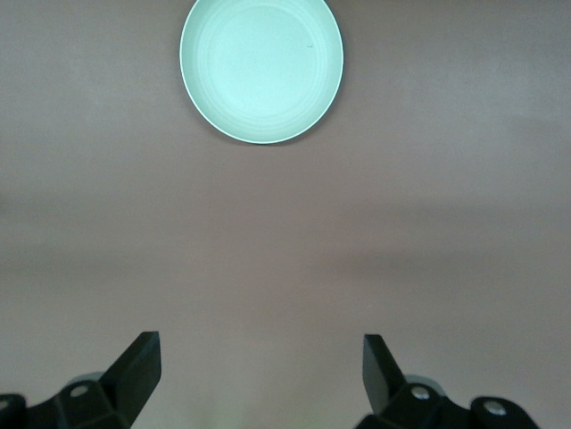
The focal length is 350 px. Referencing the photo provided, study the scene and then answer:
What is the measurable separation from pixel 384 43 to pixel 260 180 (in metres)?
0.270

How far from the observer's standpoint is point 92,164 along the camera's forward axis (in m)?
0.528

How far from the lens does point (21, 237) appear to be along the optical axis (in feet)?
1.814

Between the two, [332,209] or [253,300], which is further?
[253,300]

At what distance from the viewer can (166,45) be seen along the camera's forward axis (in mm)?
490

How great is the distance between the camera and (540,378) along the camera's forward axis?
2.067 ft

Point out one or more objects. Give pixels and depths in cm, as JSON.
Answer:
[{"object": "mint plate", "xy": [261, 67], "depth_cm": 49.8}]

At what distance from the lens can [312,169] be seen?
0.537 metres

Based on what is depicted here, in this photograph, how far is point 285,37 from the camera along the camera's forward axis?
1.605ft

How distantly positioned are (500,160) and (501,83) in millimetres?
115

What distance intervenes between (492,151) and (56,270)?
28.68 inches

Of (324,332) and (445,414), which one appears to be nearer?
(445,414)

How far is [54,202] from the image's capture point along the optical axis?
54.1 cm

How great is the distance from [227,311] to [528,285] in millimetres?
520

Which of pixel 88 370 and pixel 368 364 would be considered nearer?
pixel 368 364

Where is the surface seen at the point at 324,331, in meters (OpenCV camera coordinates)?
(0.064, 0.201, 0.604)

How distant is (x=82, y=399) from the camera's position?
0.102 metres

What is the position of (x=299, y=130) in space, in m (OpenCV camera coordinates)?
(0.017, -0.127, 0.511)
